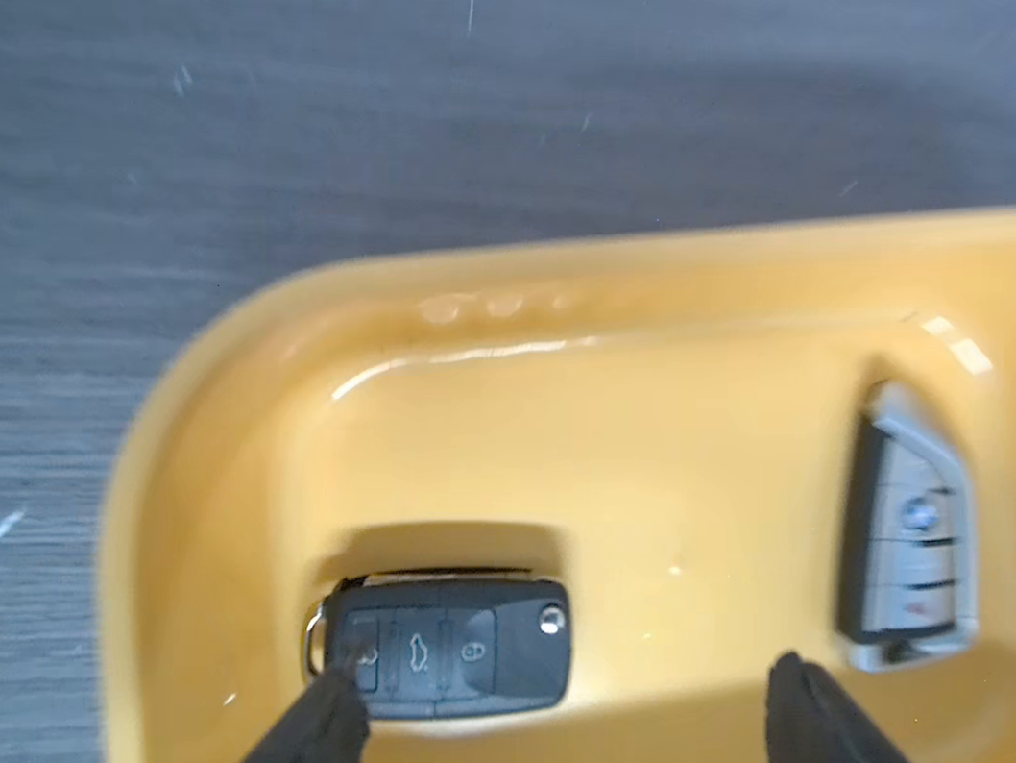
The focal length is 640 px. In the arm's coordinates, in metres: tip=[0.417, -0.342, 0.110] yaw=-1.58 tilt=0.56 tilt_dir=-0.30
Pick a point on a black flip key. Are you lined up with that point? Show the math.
Black flip key: at (449, 642)
Going straight down, the gripper lands at: (505, 567)
Offset right in the picture ≈ -0.014 m
Offset up in the picture ≈ -0.015 m
Picture right, in the arm's axes = (cos(yaw), sin(yaw)) = (cos(-1.58), sin(-1.58)) = (-0.009, -1.000)
Picture up, in the arm's axes = (-sin(yaw), cos(yaw)) = (1.000, -0.009)
Move = offset right · picture right + offset up · picture up = -0.014 · (-0.009, -1.000) + (-0.015) · (1.000, -0.009) = (-0.015, 0.014) m
Target = tip + move = (0.417, -0.342) + (-0.015, 0.014) = (0.402, -0.328) m
Length of the move = √((-0.015)² + 0.014²) = 0.021 m
Lined up (within 0.02 m)? 0.021 ≥ 0.02, so no
